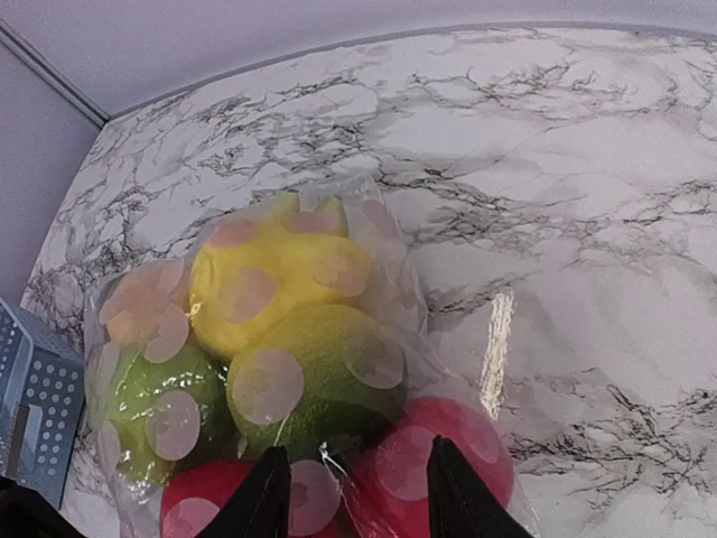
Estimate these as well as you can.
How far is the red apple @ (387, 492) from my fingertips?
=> I'd put it at 0.032 m.
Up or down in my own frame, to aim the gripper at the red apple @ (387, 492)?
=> Shift down.
